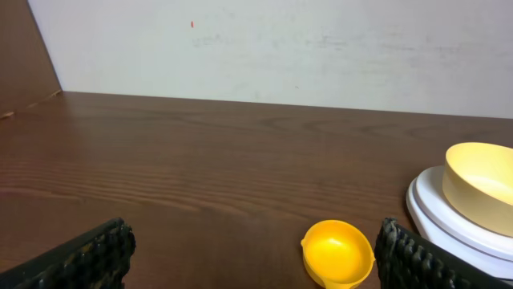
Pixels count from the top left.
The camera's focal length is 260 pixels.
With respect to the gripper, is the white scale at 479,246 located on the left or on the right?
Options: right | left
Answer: right
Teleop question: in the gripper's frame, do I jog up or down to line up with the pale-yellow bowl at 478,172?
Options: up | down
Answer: down
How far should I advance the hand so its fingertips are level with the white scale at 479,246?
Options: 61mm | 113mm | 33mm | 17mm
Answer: 113mm
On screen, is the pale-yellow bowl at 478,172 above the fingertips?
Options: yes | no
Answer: yes
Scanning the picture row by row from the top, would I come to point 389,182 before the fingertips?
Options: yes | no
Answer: yes
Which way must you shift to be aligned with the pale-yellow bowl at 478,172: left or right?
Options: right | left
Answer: right
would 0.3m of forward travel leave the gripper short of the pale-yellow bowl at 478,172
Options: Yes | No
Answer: No
